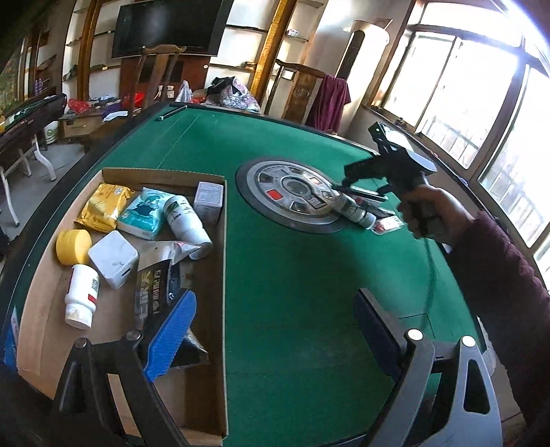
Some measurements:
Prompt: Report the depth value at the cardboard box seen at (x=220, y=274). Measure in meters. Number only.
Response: 0.188

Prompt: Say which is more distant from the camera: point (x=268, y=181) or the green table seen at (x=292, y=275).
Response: point (x=268, y=181)

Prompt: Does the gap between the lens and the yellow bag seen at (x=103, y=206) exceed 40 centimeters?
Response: no

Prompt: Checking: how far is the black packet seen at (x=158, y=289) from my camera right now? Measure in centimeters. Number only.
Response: 14.2

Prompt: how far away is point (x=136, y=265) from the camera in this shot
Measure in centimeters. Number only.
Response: 18.1

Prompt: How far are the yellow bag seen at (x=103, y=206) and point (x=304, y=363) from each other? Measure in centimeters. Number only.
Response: 29.1

